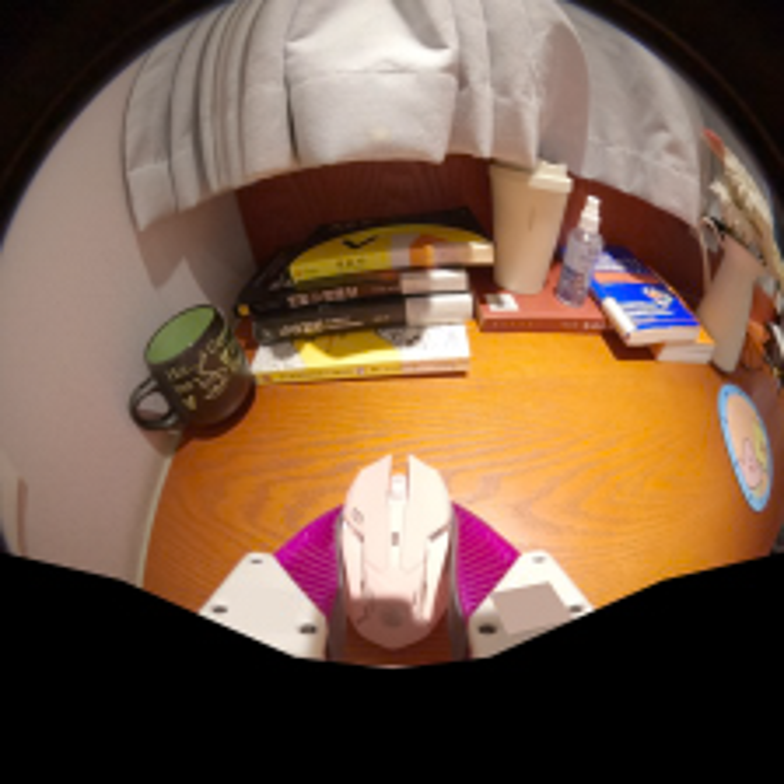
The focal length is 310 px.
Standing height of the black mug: 97 mm
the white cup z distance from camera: 236 mm
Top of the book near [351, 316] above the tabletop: 54 mm
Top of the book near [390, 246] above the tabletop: 95 mm
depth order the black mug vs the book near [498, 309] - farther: the book
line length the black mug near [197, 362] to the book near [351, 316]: 145 mm
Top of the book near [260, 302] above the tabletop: 74 mm
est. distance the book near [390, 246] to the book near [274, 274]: 137 mm
